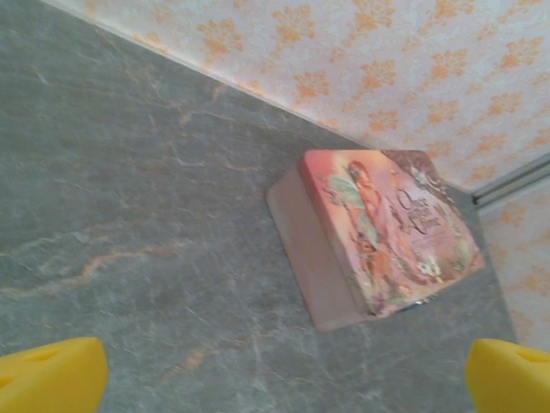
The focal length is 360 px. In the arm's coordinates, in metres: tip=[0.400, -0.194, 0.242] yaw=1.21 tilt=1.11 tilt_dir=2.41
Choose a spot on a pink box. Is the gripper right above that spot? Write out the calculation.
Pink box: at (377, 235)
Spot straight below the gripper: (104, 407)
Gap right in the picture ~ 0.210 m
Gap up in the picture ~ 0.160 m
Picture right, in the arm's axes = (cos(yaw), sin(yaw)) = (cos(1.21), sin(1.21)) = (0.353, 0.936)
Picture up, in the arm's axes = (-sin(yaw), cos(yaw)) = (-0.936, 0.353)
Move = gap right * picture right + gap up * picture up = 0.210 * (0.353, 0.936) + 0.160 * (-0.936, 0.353) = (-0.076, 0.253) m
Target = tip + move = (0.400, -0.194) + (-0.076, 0.253) = (0.324, 0.059) m
Length of the move = sqrt((-0.076)**2 + 0.253**2) = 0.264 m
Lined up (within 0.02 m)? 0.264 >= 0.02, so no
